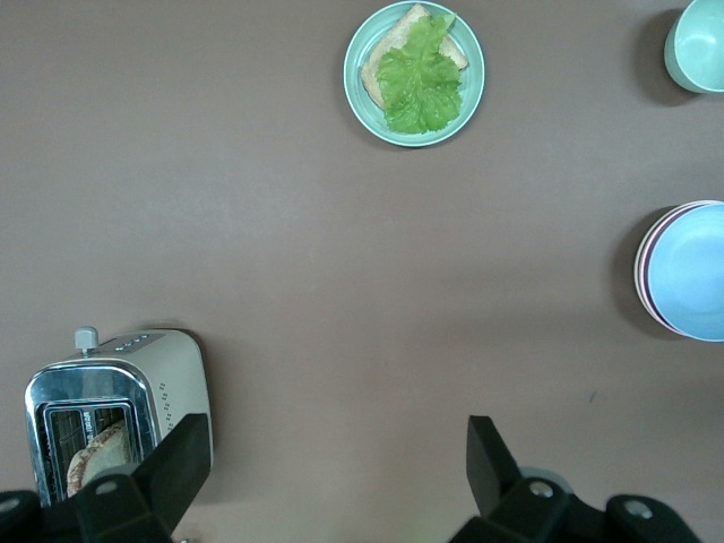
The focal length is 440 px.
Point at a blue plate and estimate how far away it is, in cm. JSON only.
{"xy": [378, 25], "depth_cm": 62.8}
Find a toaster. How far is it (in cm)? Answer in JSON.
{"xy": [137, 381], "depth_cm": 52.2}
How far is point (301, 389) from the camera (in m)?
0.691
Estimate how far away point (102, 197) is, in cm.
65.9
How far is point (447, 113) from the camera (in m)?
0.628
